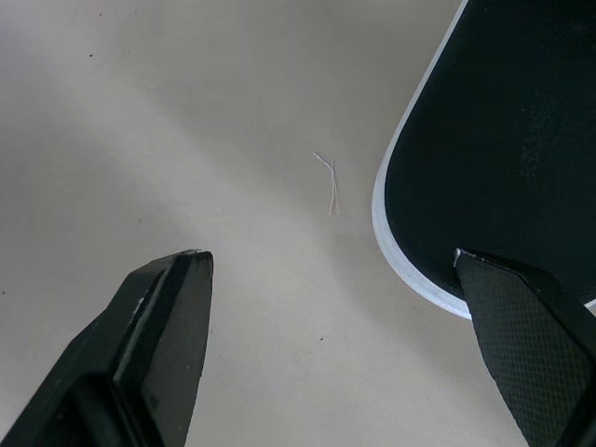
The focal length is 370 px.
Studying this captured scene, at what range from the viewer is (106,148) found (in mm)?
155

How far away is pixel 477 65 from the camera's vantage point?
107 millimetres

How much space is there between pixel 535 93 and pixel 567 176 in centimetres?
2.5

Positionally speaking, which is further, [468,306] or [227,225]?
[227,225]

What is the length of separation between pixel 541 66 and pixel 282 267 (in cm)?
10.0

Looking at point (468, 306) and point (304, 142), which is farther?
point (304, 142)

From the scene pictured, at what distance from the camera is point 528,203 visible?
98 mm

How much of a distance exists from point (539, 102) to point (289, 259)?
0.293 feet

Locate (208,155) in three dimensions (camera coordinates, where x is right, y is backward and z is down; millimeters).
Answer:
(-36, -144, -27)

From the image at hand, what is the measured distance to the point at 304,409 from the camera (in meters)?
0.120

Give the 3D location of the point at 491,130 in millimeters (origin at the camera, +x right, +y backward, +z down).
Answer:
(55, -102, -26)

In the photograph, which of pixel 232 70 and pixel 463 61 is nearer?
pixel 463 61

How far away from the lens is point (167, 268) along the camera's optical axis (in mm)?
75

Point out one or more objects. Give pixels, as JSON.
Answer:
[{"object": "thin white thread", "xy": [332, 182]}]

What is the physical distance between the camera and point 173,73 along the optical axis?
154 millimetres

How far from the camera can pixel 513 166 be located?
0.101 meters

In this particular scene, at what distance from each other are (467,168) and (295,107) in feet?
0.221

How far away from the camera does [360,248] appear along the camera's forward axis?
0.125 m
